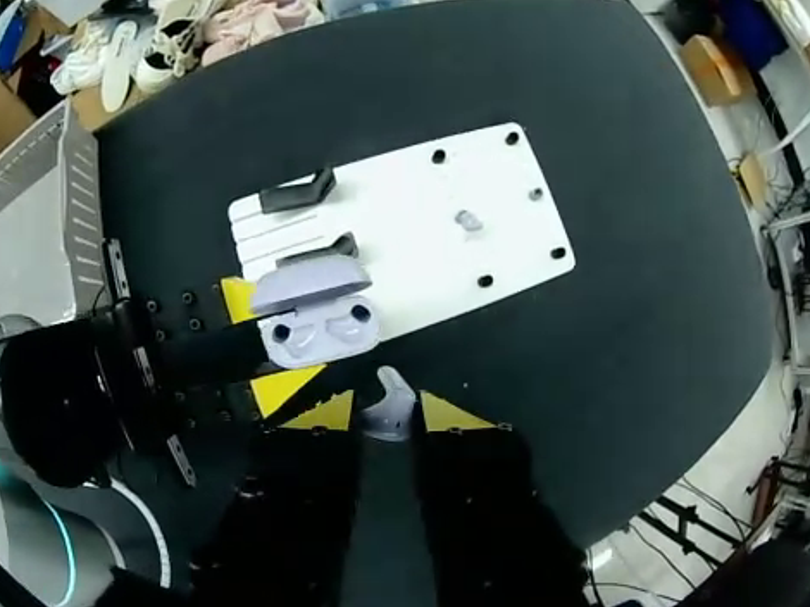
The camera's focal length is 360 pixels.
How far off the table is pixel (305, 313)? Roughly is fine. 175 mm.
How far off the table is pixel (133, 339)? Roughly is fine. 175 mm.
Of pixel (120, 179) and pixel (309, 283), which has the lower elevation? Pixel (120, 179).
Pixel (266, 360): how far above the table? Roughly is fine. 167 mm.
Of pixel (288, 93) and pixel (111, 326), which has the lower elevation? Pixel (288, 93).
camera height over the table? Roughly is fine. 320 mm.
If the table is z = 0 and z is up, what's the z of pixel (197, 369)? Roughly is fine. 167 mm.
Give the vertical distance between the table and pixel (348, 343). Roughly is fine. 173 mm.
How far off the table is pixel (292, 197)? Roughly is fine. 32 mm.
